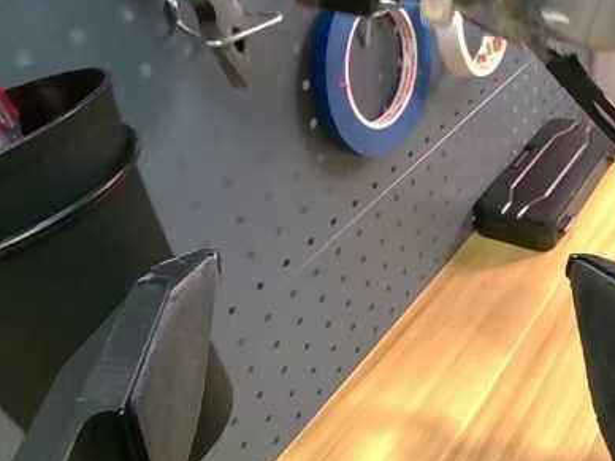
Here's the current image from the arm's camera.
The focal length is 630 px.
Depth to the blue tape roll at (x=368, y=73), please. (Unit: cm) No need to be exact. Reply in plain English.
Approximately 41cm.
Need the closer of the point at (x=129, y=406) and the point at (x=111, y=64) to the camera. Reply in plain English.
The point at (x=129, y=406) is the nearer one.
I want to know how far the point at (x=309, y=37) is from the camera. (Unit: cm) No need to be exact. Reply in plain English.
That's 36cm.
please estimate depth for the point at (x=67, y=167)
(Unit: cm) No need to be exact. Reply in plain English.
15cm from the camera.
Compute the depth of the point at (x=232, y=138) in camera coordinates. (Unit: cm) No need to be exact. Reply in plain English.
The point at (x=232, y=138) sits about 33cm away.
